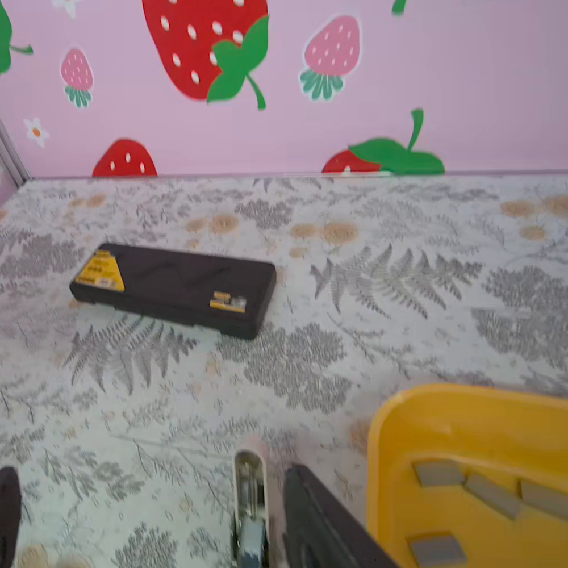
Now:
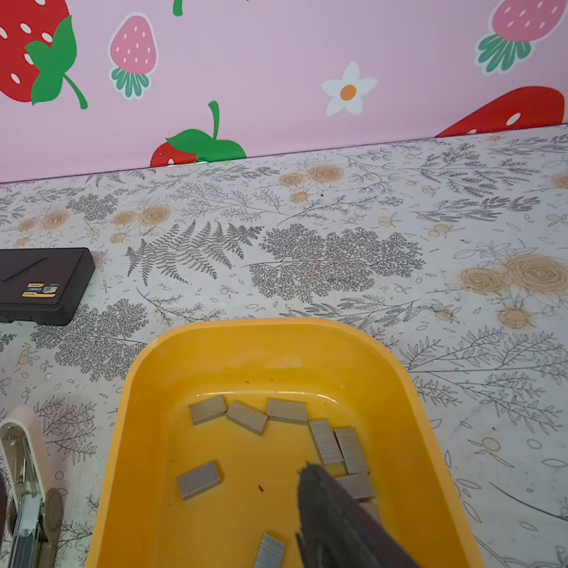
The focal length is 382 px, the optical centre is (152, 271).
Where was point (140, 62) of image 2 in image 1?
[337, 63]
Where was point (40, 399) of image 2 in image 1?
[234, 414]
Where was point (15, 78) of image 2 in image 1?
[194, 77]
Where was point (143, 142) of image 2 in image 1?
[320, 148]
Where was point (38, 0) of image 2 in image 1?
out of view
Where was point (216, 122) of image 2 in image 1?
[415, 132]
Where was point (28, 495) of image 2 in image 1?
[247, 517]
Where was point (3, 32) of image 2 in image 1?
[192, 32]
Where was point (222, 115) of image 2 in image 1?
[425, 124]
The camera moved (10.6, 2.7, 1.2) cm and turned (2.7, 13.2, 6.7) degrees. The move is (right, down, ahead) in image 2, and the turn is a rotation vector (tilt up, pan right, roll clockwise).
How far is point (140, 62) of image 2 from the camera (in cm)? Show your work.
Same point in image 1: (337, 63)
Lens distortion: small, but non-square pixels can throw off triangulation
Depth ≈ 52.5 cm
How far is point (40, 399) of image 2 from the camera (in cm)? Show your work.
Same point in image 1: (234, 414)
Lens distortion: small, but non-square pixels can throw off triangulation
Depth ≈ 33.2 cm
